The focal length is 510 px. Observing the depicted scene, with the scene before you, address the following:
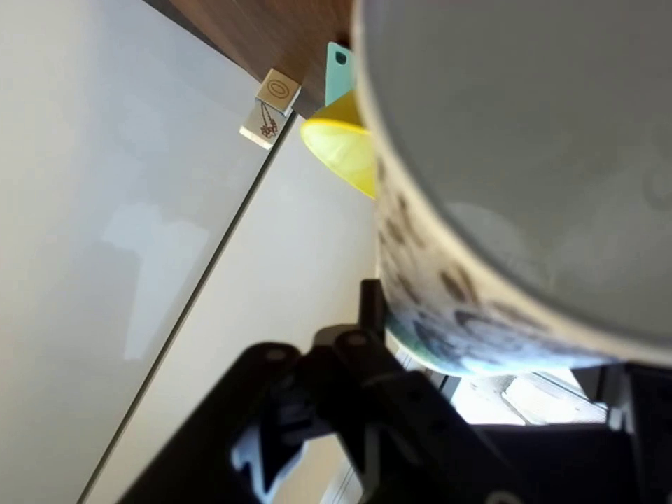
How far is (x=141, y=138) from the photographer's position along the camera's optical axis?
5.446 ft

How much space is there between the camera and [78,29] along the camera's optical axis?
1578mm

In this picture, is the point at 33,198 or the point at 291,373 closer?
the point at 291,373

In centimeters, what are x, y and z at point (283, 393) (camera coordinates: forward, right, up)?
(10.8, -1.1, -3.0)

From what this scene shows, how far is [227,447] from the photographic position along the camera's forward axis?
0.089m

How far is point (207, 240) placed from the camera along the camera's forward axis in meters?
1.743

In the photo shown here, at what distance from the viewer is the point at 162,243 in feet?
5.566

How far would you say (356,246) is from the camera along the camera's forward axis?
1918 mm

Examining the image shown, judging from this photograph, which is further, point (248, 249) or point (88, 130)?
point (248, 249)

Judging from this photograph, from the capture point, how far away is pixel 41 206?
62.18 inches

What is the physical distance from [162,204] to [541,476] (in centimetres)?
172.3

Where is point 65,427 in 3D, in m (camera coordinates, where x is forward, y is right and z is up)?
(1.656, -0.834, -0.544)

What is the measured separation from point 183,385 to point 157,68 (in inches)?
41.15

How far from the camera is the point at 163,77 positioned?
1.671 metres

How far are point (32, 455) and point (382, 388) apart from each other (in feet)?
6.186

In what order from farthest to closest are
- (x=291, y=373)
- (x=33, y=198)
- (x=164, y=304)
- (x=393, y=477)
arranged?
(x=164, y=304), (x=33, y=198), (x=291, y=373), (x=393, y=477)

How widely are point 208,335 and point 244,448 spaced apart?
178.3 cm
